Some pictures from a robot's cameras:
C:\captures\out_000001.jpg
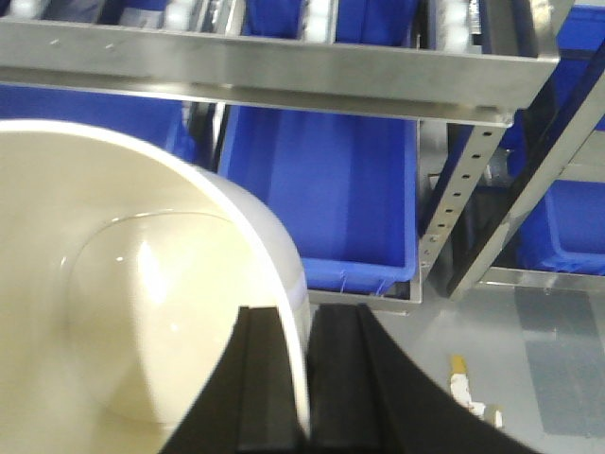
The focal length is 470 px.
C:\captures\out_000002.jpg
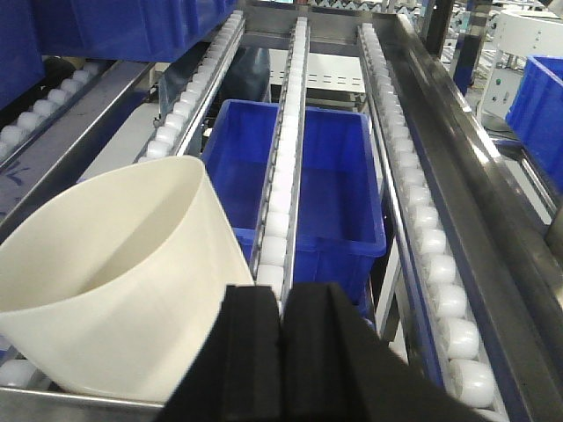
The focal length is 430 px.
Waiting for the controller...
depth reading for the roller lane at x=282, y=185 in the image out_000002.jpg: 44.5 centimeters.
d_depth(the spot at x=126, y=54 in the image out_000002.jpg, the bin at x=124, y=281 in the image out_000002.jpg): 36.9 centimeters.
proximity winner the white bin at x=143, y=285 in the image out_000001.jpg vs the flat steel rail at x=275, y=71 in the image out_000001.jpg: The white bin.
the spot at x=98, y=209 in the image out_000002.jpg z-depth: 30.0 centimeters.
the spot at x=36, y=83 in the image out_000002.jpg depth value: 56.3 centimeters.
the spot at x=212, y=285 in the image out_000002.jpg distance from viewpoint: 25.1 centimeters.
